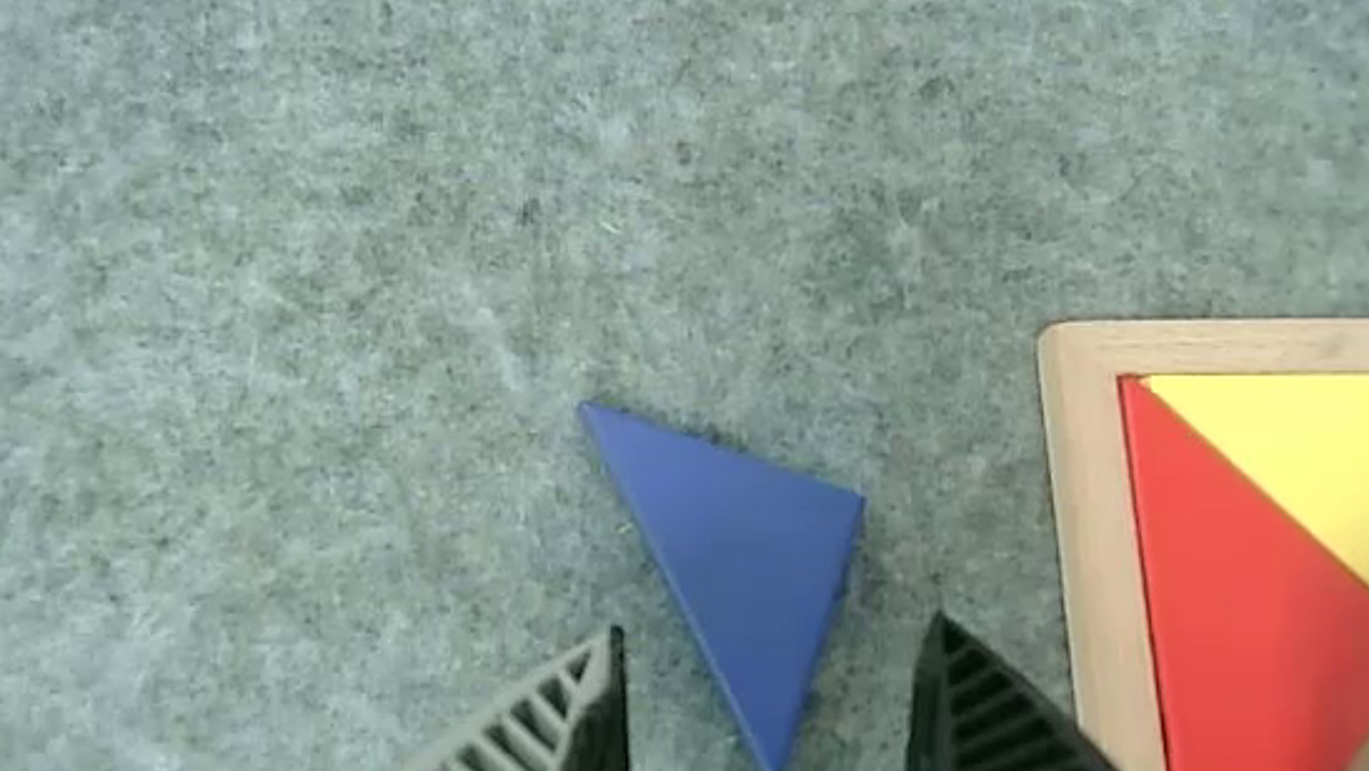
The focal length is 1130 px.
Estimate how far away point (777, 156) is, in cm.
20.3
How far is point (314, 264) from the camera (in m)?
0.187
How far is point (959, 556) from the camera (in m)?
0.191
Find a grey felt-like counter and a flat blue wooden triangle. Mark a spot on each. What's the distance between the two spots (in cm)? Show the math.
Grey felt-like counter: at (254, 211), depth ≈ 18.7 cm
Flat blue wooden triangle: at (739, 564), depth ≈ 17.5 cm
Difference across the image ≈ 9.9 cm
Depth difference = 18.7 − 17.5 = 1.2 cm
Total distance = √(difference across the image² + depth difference²) = √(9.9² + 1.2²) = 10.0 cm
